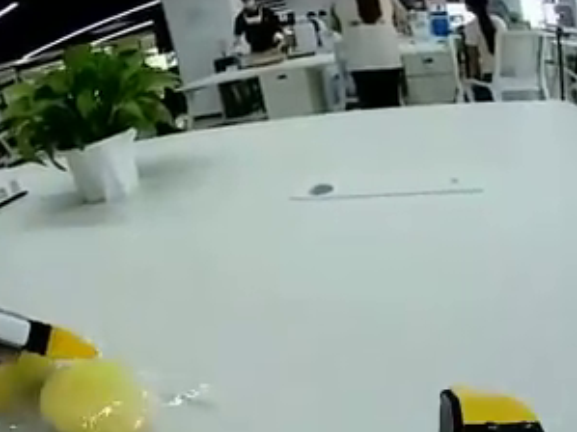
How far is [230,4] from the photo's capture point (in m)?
5.16

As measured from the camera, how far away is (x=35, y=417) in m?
0.27

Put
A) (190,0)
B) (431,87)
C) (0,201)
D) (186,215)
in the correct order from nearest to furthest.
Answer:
1. (186,215)
2. (0,201)
3. (431,87)
4. (190,0)

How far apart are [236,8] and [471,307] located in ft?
19.20

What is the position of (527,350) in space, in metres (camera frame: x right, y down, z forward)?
(0.201, 0.104, 0.277)

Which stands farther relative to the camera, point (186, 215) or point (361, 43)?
point (361, 43)

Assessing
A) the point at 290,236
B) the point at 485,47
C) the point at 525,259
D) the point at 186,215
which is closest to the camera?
the point at 525,259

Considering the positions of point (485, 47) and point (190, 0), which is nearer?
point (485, 47)

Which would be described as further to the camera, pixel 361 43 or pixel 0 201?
pixel 361 43

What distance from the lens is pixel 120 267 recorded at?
50.8cm

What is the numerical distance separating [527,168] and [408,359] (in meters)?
0.46

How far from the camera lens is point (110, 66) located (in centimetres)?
69.3

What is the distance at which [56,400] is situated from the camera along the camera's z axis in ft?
0.79

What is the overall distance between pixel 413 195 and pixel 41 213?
76.7 cm

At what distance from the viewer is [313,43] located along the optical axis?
5.43 m

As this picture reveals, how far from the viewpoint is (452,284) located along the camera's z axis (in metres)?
0.37

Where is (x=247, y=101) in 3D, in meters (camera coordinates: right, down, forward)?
(-0.382, -1.159, 3.984)

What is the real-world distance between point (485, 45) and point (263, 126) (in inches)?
84.94

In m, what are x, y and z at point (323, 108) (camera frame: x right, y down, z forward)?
(0.322, -0.919, 3.443)

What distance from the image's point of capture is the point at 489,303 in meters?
0.34

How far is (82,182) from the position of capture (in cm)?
76.0

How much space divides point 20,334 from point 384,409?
0.28 metres

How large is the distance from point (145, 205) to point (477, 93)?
2.53 meters
